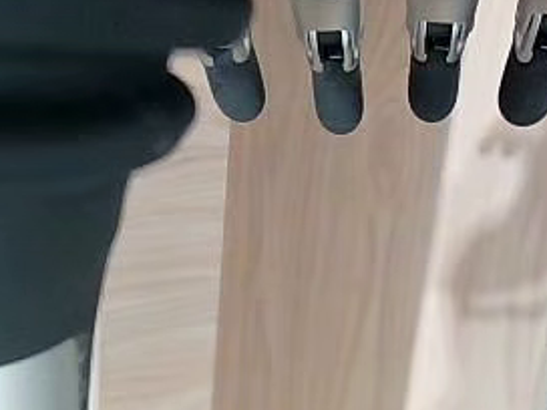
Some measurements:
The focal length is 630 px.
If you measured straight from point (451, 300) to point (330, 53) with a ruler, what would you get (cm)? 39.7 centimetres
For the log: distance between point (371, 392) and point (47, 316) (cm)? 54.9 centimetres
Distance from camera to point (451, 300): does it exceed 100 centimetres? no
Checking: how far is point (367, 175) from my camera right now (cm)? 56.7 centimetres
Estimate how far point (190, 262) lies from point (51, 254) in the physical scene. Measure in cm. 57.6 centimetres
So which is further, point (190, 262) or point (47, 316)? point (190, 262)
